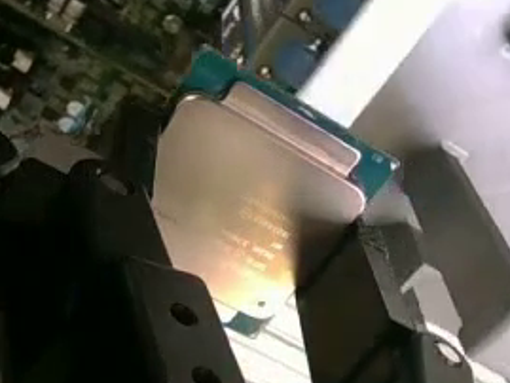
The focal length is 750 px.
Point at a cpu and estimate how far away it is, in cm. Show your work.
Position in the image: (251, 213)
Edge pixels: (169, 119), (324, 253)
Size in the image = √((324 − 169)² + (253 − 119)²) = 205 px
Physical size ≈ 4.0 cm
Depth = focal length × physical size ÷ size in the image = 750 × 4.0 ÷ 205 = 14.6 cm
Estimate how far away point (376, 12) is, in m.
0.179
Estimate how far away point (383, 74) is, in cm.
18.6
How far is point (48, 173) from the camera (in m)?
0.120
